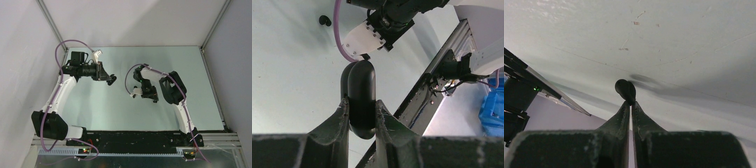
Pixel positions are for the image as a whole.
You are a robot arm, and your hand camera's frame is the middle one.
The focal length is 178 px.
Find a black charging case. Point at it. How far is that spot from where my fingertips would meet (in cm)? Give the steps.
Where the fingertips would meet: pixel (364, 103), depth ≈ 14.9 cm
Black charging case: pixel (362, 84), depth ≈ 13.7 cm
Ahead = object depth - fingertip depth = 13.7 - 14.9 = -1.2 cm
Right of the fingertips ≈ -0.2 cm
Down from the fingertips ≈ -1.6 cm
Distance = √(ahead² + right² + down²) = √((-1.2)² + (-0.2)² + (-1.6)²) = 2.0 cm
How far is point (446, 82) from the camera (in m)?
0.632
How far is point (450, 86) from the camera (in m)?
0.659
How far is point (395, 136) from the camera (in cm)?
7.6
